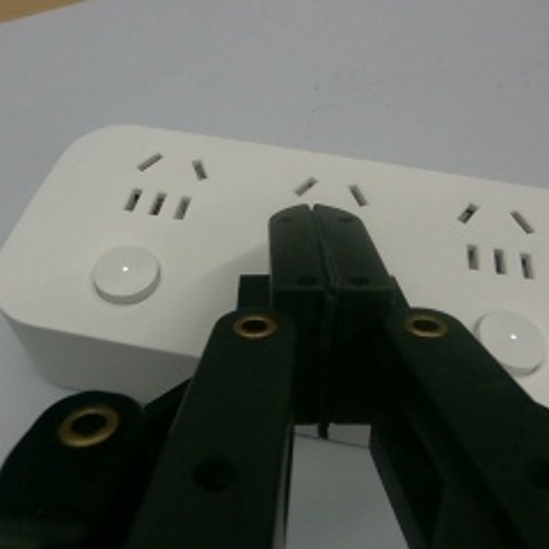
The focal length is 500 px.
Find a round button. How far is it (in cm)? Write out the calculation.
Location: (126, 268)
Edge pixels: (94, 275), (158, 275)
Apparent size = 158 − 94 = 64 px
Physical size ≈ 1.4 cm
Depth = focal length × physical size ÷ apparent size = 500 × 1.4 ÷ 64 = 10.9 cm
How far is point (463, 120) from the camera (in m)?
0.20
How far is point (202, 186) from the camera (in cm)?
12.9
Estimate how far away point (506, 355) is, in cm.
10.4
